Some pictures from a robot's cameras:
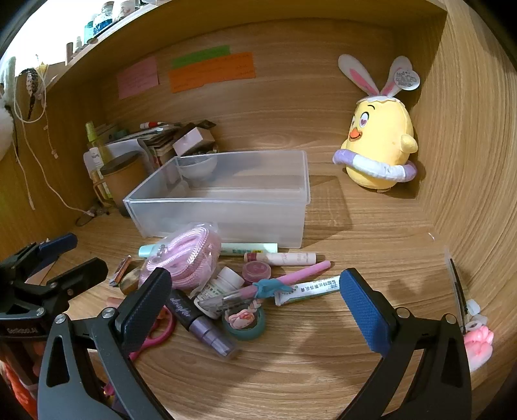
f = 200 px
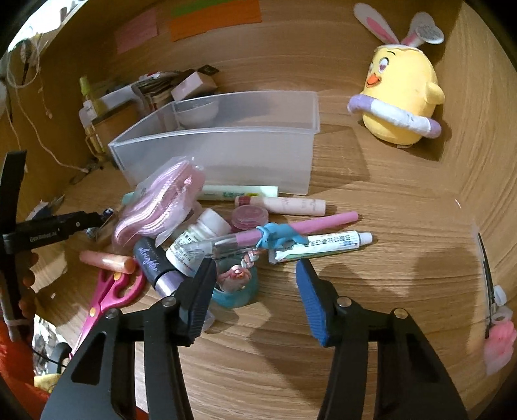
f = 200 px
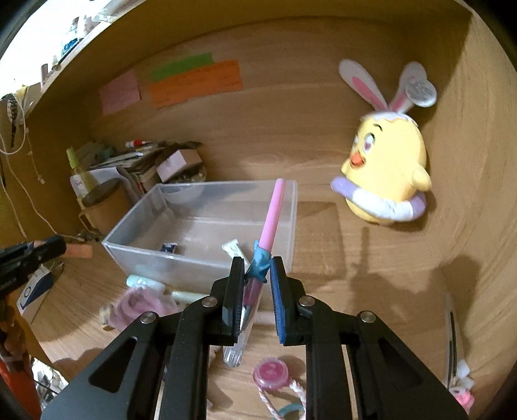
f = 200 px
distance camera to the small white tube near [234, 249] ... 11 in
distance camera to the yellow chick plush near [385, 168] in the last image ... 9 in
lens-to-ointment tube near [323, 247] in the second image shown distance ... 6 in
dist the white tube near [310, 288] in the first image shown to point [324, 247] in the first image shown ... 3 in
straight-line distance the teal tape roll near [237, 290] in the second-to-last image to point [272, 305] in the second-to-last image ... 1 in
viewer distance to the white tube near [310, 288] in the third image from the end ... 7 in
